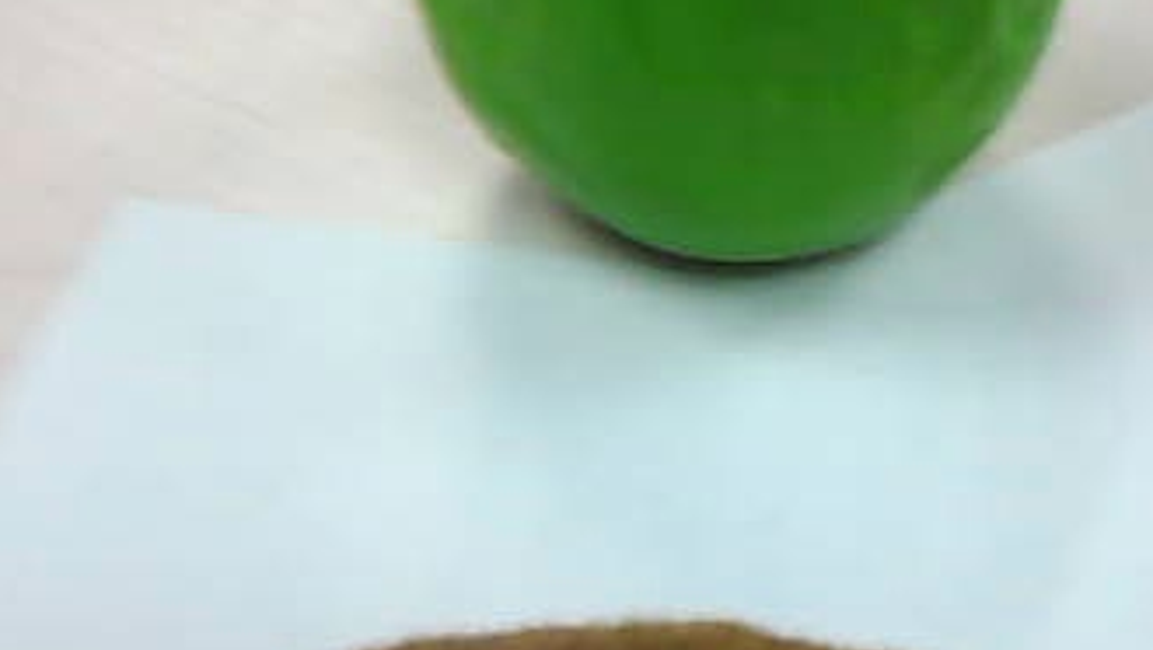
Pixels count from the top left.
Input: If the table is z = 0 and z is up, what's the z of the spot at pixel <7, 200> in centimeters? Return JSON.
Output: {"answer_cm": 0.0}
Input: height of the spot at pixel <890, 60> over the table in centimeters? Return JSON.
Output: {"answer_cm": 4.1}
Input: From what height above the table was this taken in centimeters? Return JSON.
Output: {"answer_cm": 13.9}
